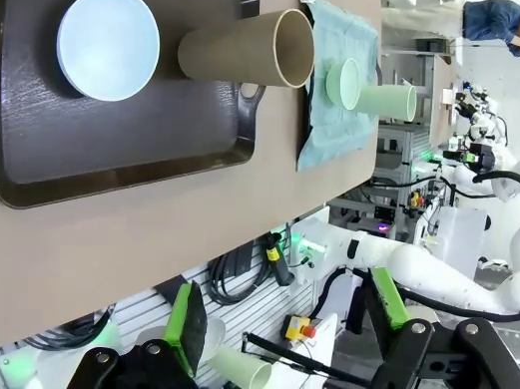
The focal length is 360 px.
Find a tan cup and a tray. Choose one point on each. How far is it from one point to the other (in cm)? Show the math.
Tan cup: at (265, 49), depth ≈ 37.1 cm
Tray: at (60, 144), depth ≈ 35.9 cm
Difference in the image plane ≈ 24.8 cm
Depth difference = 37.1 − 35.9 = 1.2 cm
Straight-line distance = √(difference in the image plane² + depth difference²) = √(24.8² + 1.2²) = 24.8 cm
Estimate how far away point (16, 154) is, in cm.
31.2
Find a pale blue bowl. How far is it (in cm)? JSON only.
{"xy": [109, 45], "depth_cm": 33.9}
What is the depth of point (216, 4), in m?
0.536
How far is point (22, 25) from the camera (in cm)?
29.1
